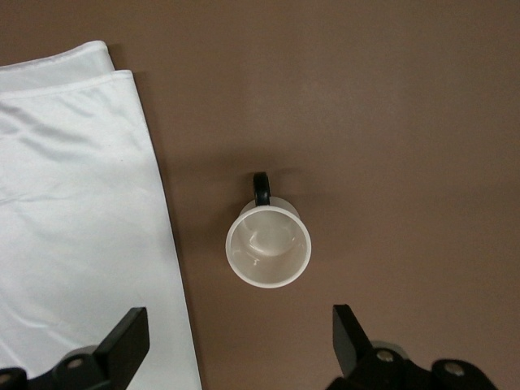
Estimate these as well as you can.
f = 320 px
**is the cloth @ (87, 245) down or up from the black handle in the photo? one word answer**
down

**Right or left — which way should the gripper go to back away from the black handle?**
left

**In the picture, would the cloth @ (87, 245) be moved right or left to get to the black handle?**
right

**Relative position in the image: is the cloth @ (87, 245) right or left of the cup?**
left

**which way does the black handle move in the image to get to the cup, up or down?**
down

